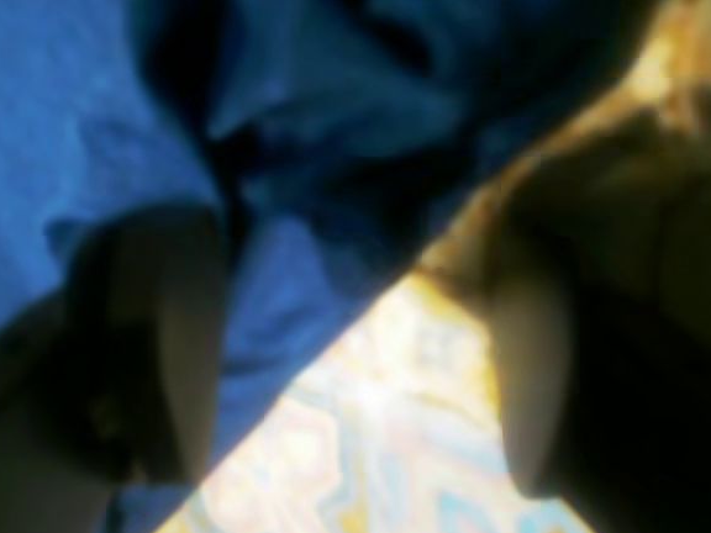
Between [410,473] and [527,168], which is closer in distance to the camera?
[527,168]

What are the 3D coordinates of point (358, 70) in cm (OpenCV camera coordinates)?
(0.0, -2.9, 10.1)

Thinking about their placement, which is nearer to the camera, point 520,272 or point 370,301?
point 520,272

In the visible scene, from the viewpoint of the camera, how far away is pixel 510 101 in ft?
0.304

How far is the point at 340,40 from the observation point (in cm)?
10.2

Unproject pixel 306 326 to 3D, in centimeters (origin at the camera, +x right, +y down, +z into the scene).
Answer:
(-1.0, 1.2, 14.0)

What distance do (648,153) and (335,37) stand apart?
4.8cm

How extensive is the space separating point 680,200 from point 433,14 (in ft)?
0.140

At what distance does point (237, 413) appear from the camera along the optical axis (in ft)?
0.569

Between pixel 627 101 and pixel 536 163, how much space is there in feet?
0.046

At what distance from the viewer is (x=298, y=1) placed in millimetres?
105

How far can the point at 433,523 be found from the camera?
5.87 inches

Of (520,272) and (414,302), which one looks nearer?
(520,272)

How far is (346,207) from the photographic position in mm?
112

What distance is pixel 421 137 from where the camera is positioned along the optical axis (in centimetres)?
10.1

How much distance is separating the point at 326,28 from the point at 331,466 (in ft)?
0.350

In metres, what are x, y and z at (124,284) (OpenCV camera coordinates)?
(-0.028, 0.002, 0.082)

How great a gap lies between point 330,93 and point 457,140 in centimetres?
2.1

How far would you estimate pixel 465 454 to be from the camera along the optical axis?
13.7cm

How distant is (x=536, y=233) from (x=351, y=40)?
39 millimetres

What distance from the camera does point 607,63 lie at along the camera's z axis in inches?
3.48
